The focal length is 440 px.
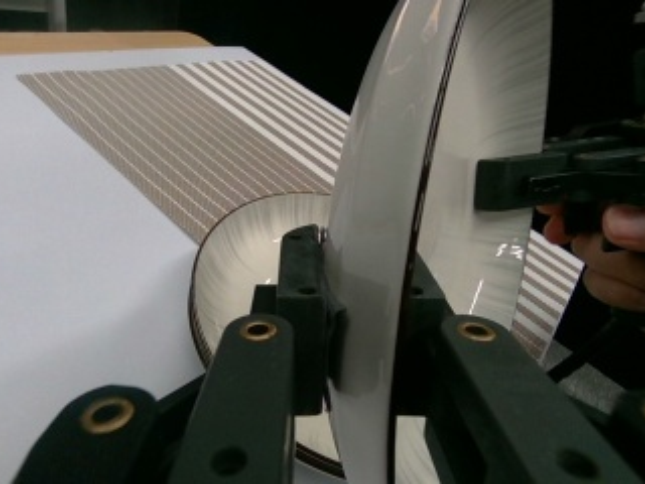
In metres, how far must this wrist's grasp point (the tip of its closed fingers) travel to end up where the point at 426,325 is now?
0.038

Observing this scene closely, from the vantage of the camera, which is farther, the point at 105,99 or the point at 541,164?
the point at 105,99

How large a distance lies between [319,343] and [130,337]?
17.0 centimetres

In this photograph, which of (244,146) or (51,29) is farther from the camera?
(51,29)

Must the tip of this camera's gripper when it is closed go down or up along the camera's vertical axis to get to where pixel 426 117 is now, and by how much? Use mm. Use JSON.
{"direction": "up", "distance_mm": 28}

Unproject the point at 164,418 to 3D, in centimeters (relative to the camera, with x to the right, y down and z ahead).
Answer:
(-2.3, 2.5, 6.2)

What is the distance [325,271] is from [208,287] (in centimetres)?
14.0

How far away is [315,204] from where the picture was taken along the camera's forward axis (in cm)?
28.9

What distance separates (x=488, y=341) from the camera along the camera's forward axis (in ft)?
0.237

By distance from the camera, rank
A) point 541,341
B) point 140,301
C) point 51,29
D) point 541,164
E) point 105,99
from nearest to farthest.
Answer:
point 541,164, point 140,301, point 541,341, point 105,99, point 51,29

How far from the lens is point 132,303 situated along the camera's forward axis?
9.20 inches

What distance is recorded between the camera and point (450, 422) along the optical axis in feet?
0.237

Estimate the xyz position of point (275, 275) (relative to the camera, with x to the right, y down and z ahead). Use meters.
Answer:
(-0.029, 0.020, 0.267)

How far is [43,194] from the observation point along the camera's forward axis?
26.9 cm

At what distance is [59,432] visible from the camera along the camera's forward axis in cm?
5.3

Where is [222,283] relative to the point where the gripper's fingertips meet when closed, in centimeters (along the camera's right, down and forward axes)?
(-5.7, 1.5, 12.0)

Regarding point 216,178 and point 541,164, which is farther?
point 216,178

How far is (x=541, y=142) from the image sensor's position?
8.01 inches

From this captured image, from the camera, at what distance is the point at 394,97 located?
7.5 centimetres

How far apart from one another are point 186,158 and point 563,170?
0.874 ft

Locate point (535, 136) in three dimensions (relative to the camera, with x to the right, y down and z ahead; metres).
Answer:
(0.095, -0.048, 0.202)

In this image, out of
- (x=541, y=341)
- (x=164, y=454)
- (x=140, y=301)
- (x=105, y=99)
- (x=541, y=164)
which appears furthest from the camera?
(x=105, y=99)

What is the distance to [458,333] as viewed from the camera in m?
0.074

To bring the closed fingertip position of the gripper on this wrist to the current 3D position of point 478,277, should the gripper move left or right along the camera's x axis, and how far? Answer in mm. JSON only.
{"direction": "right", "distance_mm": 72}

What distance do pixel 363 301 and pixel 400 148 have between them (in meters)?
0.027
